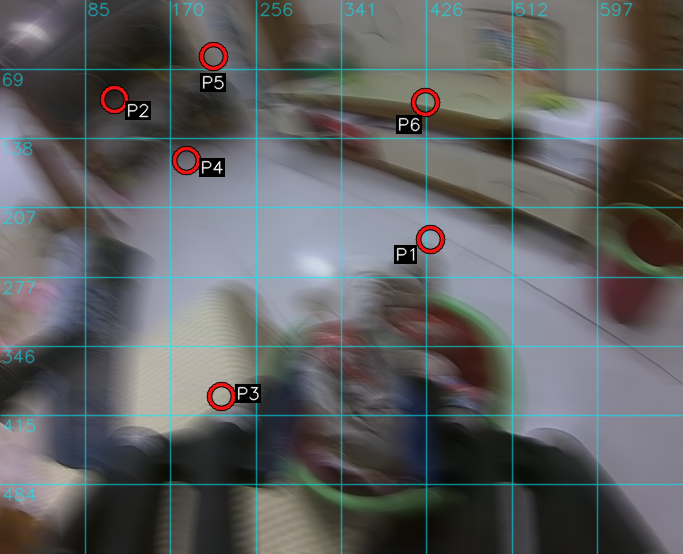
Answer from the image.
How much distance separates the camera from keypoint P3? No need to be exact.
Along the camera's viewing axis, keypoint P3 is 0.4 metres out.
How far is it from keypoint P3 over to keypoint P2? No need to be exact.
Keypoint P3 and keypoint P2 are 4.6 metres apart.
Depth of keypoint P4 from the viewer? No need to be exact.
As far as I can tell, keypoint P4 is 2.9 metres from the camera.
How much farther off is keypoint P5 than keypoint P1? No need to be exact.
The depth gap between keypoint P1 and the farther keypoint P5 is 1.2 metres.
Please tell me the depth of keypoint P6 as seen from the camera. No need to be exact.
Looking through the camera, keypoint P6 is about 1.0 metres away.
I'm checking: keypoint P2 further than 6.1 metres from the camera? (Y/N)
N
